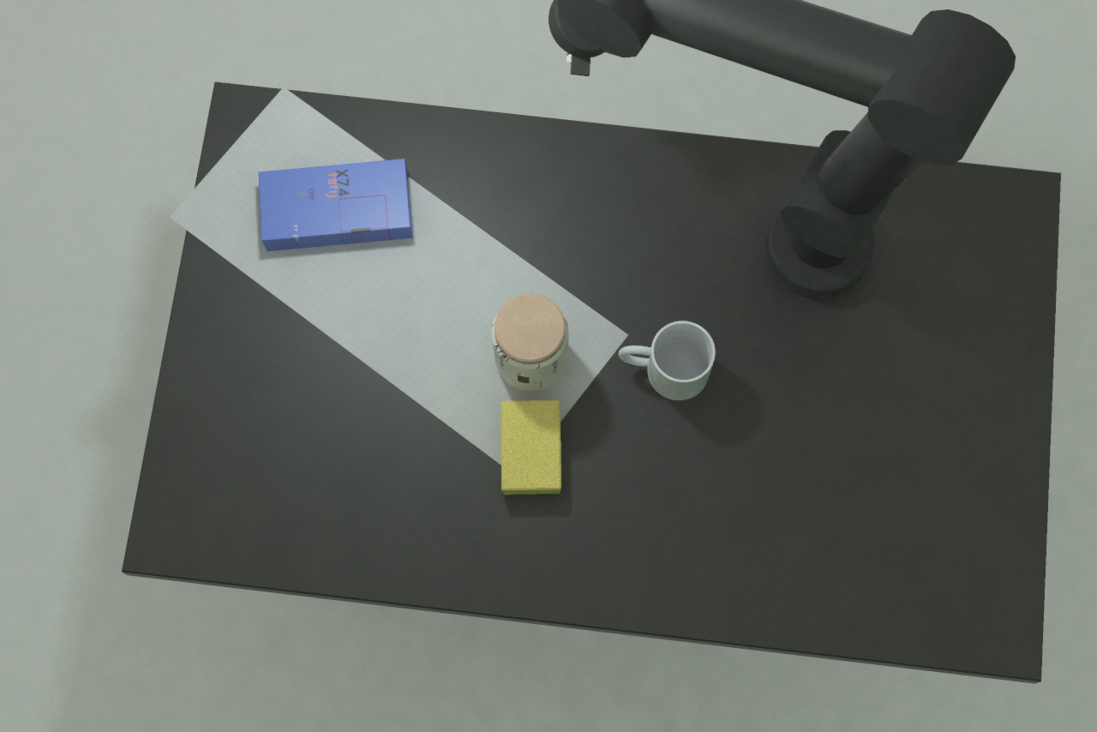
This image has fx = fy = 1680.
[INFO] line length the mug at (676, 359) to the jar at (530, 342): 0.2 meters
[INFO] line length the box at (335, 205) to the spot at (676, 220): 0.4 meters
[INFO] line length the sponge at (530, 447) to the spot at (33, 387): 1.1 meters
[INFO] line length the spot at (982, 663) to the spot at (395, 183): 0.9 meters
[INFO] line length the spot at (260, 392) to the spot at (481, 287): 0.3 meters
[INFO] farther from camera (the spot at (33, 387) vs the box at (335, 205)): The spot at (33, 387)
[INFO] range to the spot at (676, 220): 2.1 meters
